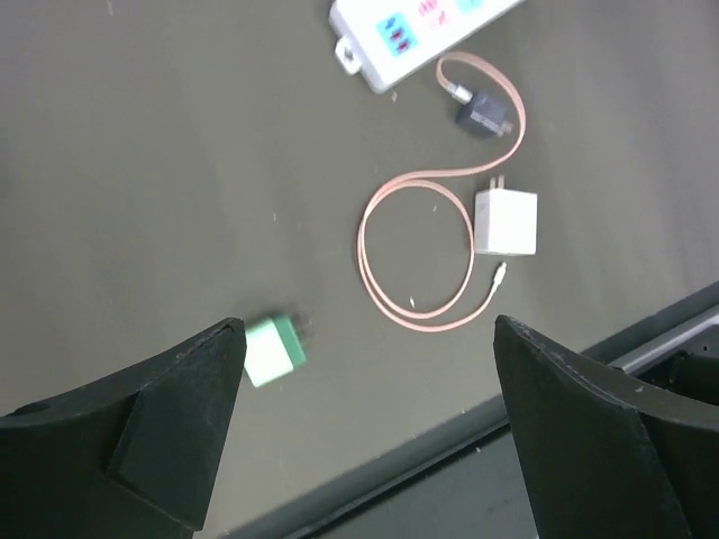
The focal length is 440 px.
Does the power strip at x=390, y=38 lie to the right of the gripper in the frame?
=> Yes
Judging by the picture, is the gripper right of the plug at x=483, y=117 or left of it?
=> Left
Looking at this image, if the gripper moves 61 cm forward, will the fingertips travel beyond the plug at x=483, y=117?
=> Yes
